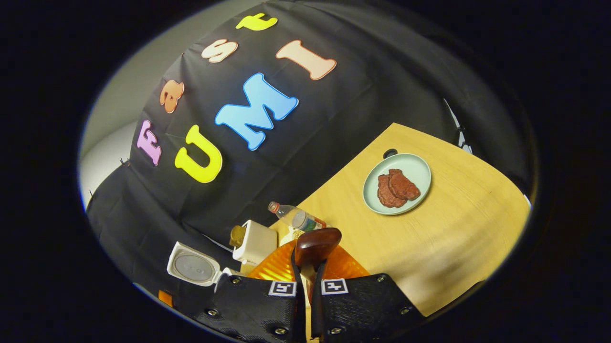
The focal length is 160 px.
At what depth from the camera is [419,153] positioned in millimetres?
357

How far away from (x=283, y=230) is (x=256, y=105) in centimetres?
68.1

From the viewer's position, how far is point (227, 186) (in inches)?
31.75

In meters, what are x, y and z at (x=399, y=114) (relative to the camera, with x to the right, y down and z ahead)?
(0.448, -0.330, 0.595)

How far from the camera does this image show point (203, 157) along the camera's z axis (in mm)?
728

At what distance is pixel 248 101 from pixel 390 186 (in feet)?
2.29

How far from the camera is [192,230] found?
0.82 meters

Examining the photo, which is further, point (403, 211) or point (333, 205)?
point (333, 205)

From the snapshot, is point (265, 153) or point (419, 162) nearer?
point (419, 162)

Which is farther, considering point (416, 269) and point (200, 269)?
point (200, 269)

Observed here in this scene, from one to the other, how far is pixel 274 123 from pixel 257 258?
2.181ft

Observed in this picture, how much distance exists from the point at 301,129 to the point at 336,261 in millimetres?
657

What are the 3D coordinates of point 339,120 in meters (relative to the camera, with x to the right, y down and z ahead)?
(0.148, -0.278, 0.645)

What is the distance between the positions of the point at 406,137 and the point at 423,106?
35.2 centimetres

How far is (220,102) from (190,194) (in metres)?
0.68

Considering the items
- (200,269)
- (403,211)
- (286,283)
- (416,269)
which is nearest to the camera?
(286,283)

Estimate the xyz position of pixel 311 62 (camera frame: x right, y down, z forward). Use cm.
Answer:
(2.1, -57.6, 52.0)

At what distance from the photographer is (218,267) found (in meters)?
0.50

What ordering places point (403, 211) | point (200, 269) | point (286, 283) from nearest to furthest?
point (286, 283) < point (403, 211) < point (200, 269)

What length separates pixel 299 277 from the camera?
2.93 inches

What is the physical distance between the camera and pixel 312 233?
0.297 ft

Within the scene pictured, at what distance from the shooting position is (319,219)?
1.408 feet

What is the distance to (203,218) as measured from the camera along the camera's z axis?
85.0cm
